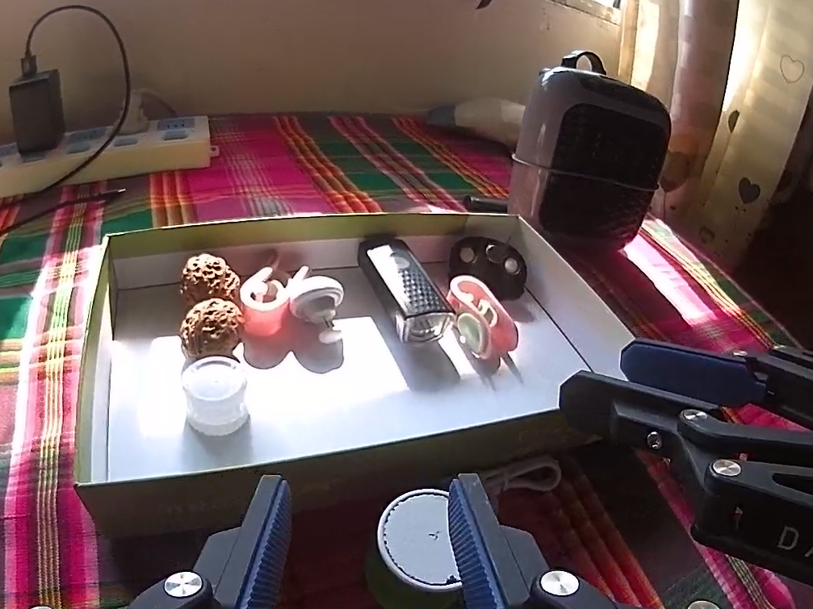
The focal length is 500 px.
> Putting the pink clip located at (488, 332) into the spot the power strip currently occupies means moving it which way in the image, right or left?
left
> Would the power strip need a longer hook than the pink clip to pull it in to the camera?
yes
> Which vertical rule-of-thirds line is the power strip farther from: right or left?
right
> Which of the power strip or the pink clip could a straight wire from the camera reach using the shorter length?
the pink clip
